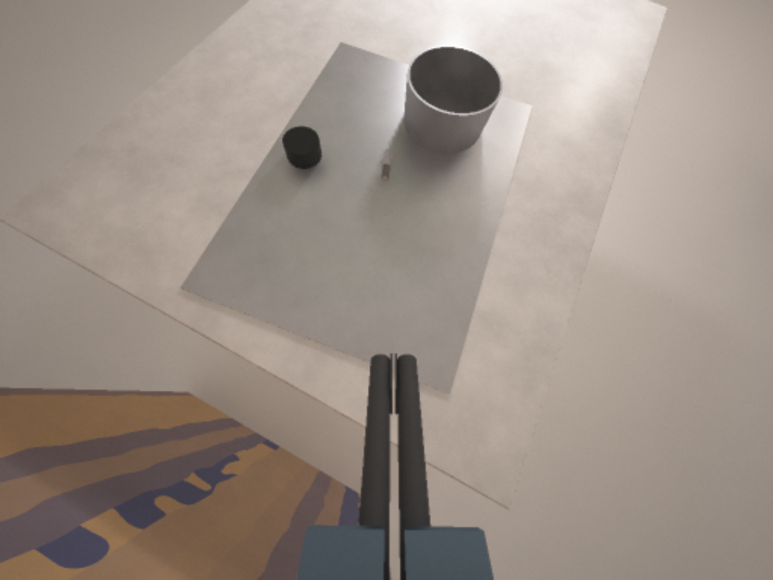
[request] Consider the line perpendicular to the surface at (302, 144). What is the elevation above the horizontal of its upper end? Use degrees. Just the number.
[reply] 90
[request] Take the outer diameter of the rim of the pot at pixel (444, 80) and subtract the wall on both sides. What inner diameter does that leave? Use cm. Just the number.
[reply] 12
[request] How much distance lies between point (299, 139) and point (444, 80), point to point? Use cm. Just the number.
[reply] 23
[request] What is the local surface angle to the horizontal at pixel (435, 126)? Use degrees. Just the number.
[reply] 87
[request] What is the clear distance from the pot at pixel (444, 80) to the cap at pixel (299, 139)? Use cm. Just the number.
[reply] 12
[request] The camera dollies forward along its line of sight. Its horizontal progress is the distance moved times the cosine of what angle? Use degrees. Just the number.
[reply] 71
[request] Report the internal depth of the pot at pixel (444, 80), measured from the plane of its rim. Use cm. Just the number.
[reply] 6
